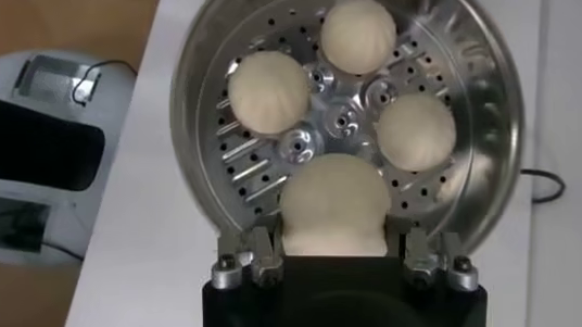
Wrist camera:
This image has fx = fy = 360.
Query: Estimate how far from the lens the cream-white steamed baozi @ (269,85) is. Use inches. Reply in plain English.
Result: The cream-white steamed baozi @ (269,85) appears at a camera distance of 12.2 inches.
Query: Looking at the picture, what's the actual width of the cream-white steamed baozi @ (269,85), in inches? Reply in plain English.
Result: The cream-white steamed baozi @ (269,85) is approximately 2.8 inches in width.
